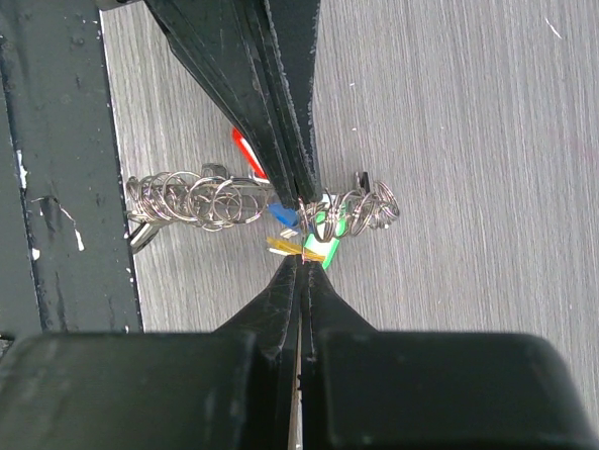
Input: Between the spot at 190,100 and the spot at 241,47, which is further from where the shot was taken?
1) the spot at 190,100 2) the spot at 241,47
Output: 1)
Input: Can you tell me whether the spot at 559,65 or the spot at 31,78 is closer to the camera?
1) the spot at 31,78 2) the spot at 559,65
Output: 1)
Input: How far is it from the spot at 241,47 over to the spot at 406,28?
1) 213 centimetres 2) 52 centimetres 3) 105 centimetres 4) 26 centimetres
Output: 4)
Input: How far is the spot at 559,65 from the spot at 31,78?
1) 81 centimetres 2) 42 centimetres
Output: 2)
Input: Say whether the spot at 419,259 is located less than 80 centimetres from the camera that shot this.
1) Yes 2) No
Output: 1)
Input: Estimate how far from the lens the spot at 93,96 is.
1) 17 centimetres 2) 26 centimetres 3) 40 centimetres
Output: 2)
Input: Not the pixel distance, the real one: how far is the spot at 93,96 from the spot at 190,100?
1) 6 centimetres 2) 11 centimetres 3) 18 centimetres 4) 31 centimetres
Output: 1)
Input: How far into the scene is the spot at 406,28, counting from the camera?
1) 16 centimetres 2) 9 centimetres 3) 59 centimetres 4) 31 centimetres
Output: 4)
